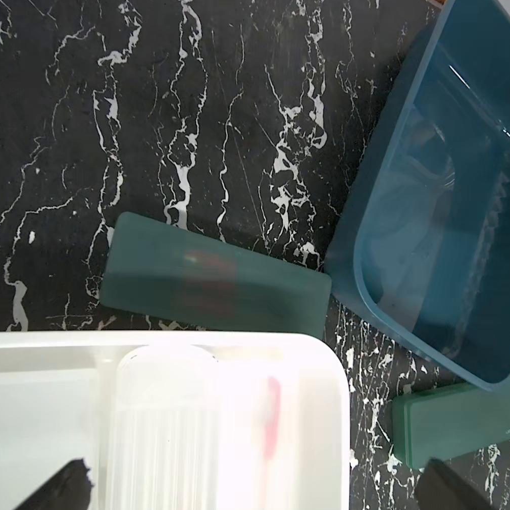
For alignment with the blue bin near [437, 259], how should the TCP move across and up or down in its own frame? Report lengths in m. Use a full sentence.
In gripper coordinates, pointing the fingers straight at the blue bin near [437, 259] calls for a shift of 0.218 m right and 0.070 m down.

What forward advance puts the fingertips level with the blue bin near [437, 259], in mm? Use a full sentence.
Only counting the approach direction, the blue bin near [437, 259] is forward of the fingertip plane by 317 mm.

